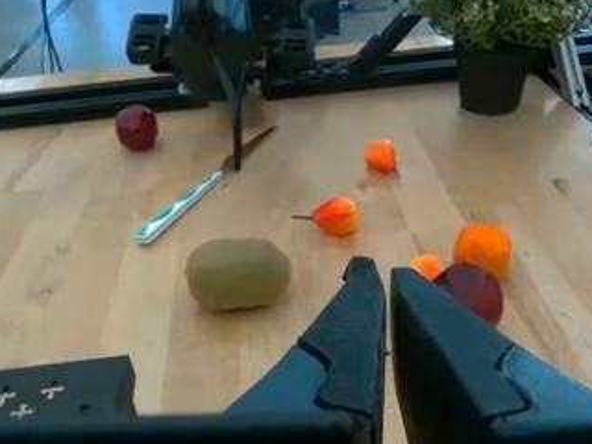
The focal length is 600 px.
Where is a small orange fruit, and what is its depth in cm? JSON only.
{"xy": [481, 248], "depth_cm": 40.5}
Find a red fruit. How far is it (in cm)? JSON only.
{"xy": [465, 280], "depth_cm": 36.7}
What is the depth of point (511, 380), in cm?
6.5
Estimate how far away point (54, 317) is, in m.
0.423
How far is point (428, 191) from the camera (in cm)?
53.2
